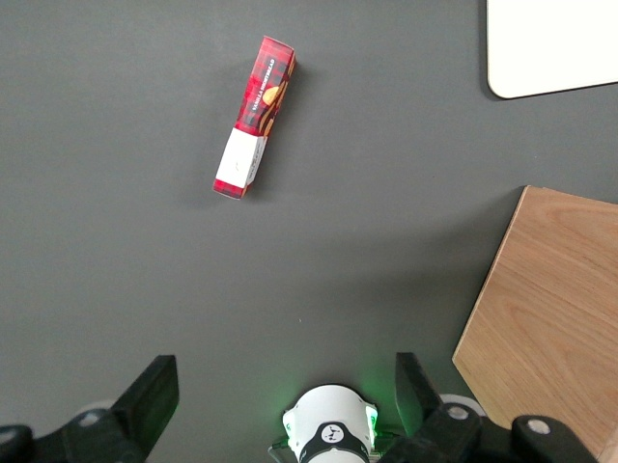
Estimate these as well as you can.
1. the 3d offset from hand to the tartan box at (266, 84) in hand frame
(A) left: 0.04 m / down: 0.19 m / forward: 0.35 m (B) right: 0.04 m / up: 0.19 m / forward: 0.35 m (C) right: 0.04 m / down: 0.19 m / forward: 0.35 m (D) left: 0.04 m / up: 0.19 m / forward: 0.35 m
(D) left: 0.04 m / up: 0.19 m / forward: 0.35 m
